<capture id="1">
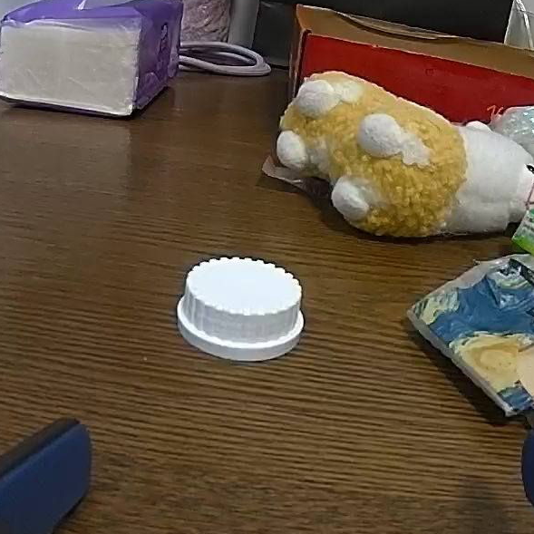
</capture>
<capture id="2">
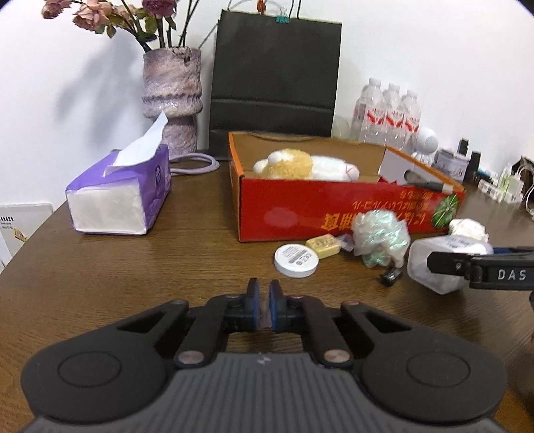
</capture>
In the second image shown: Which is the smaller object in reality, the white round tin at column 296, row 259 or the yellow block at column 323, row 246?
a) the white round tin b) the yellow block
b
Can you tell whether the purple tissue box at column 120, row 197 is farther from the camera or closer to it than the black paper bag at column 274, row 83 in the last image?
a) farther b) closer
b
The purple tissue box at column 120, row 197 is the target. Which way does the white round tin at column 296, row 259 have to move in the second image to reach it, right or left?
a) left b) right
a
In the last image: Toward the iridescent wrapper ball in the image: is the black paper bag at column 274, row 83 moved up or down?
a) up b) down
b
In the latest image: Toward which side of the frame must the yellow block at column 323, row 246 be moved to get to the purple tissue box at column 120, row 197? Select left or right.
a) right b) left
b
